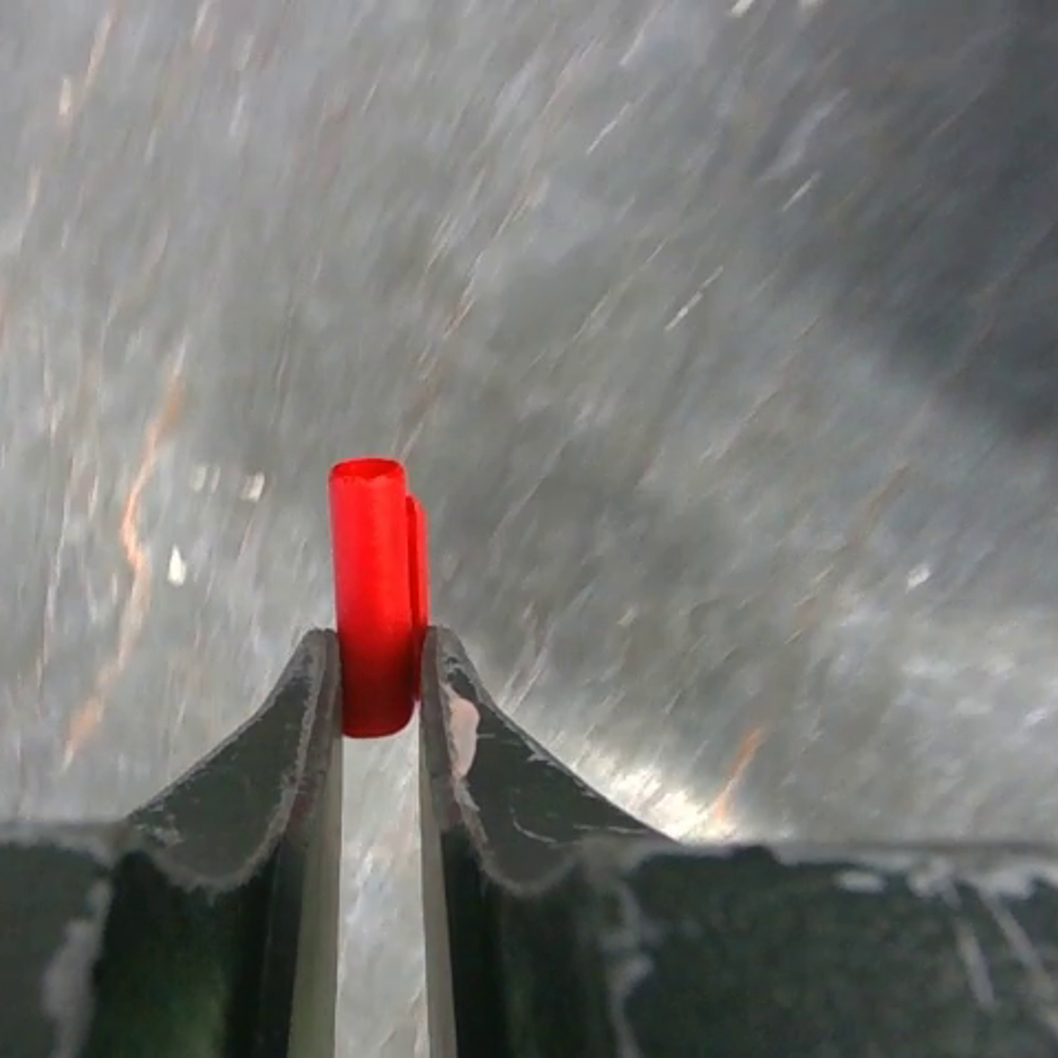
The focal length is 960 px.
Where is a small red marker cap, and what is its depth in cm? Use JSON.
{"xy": [382, 571], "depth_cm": 13.5}
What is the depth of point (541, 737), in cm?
37.7
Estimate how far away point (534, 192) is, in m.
0.373
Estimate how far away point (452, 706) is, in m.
0.110
